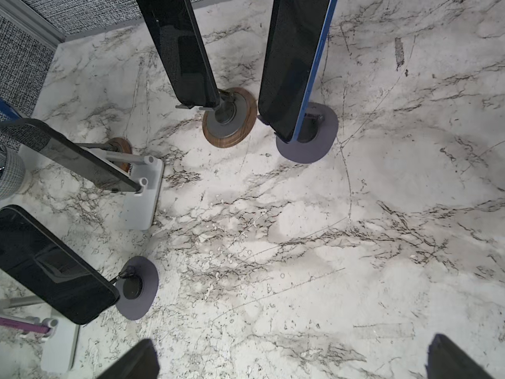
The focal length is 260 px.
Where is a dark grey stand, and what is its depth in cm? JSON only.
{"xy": [311, 145], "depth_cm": 34.1}
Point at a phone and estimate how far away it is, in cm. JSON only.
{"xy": [11, 241], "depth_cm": 28.1}
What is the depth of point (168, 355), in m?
0.342
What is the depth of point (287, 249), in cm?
31.9
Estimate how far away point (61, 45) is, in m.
0.657
